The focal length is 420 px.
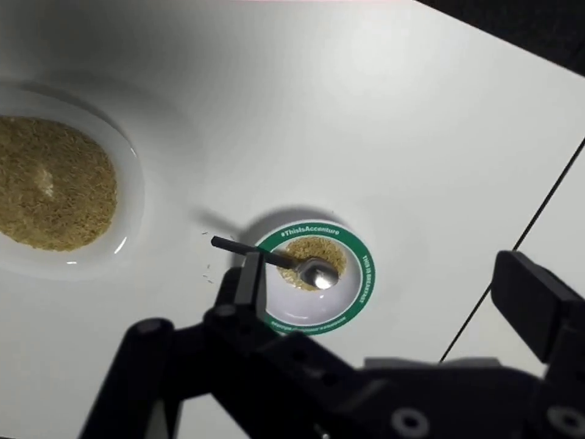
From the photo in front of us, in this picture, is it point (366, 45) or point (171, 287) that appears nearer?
point (366, 45)

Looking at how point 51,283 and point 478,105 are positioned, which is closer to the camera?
point 478,105

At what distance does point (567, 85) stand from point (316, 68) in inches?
11.57

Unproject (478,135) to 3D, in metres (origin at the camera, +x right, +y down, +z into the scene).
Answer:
(0.221, -0.100, 0.495)

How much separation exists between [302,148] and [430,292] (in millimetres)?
281

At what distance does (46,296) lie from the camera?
53.3 centimetres

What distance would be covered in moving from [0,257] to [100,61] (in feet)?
0.817

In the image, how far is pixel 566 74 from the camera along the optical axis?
47.3 cm

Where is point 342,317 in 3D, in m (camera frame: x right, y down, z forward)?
(0.064, 0.127, 0.541)

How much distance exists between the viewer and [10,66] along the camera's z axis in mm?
419

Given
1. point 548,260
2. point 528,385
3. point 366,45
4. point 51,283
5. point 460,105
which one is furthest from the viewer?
point 548,260

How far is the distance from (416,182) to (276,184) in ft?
0.566

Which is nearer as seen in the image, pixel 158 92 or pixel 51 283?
pixel 158 92

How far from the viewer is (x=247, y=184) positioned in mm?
494

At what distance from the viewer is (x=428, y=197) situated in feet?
1.715

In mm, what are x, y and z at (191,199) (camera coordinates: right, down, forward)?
(-119, -24, 495)

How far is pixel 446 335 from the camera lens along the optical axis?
0.624m

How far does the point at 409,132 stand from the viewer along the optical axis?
1.592ft

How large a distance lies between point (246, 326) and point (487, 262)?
545mm

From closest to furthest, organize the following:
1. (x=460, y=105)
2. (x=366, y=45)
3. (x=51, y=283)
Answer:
(x=366, y=45)
(x=460, y=105)
(x=51, y=283)

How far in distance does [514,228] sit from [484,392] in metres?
0.539

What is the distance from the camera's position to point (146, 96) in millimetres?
441

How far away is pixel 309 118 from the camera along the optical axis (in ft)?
1.533
